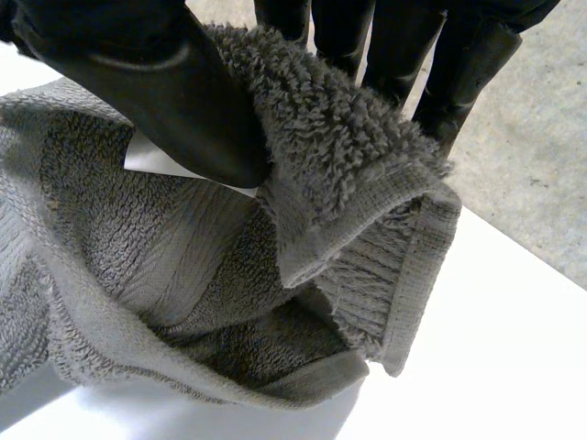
The range from the camera to pixel [494, 188] is 0.662 meters.
From the lens, pixel [469, 167] is about 0.674 meters away.
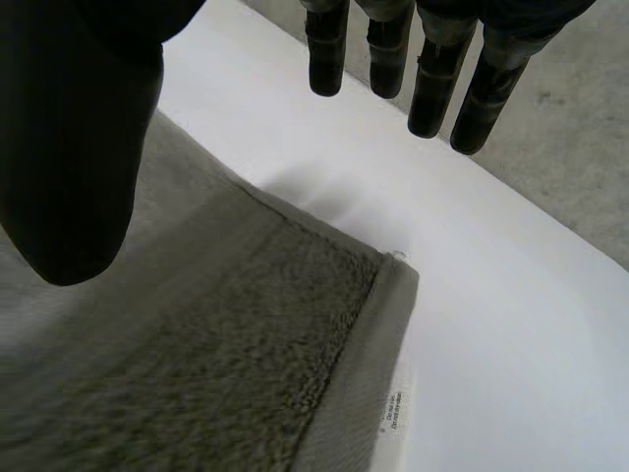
The range from the camera to pixel [514, 205] is 0.461 meters.
From the lens, pixel [554, 96] is about 0.440 meters away.
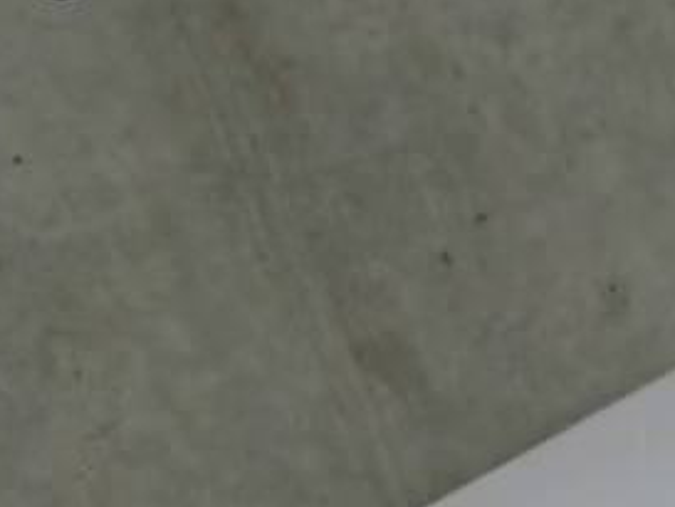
The range from the camera to pixel [206, 354] is 0.642 meters.
From the lens, pixel [268, 236] is about 0.656 meters away.
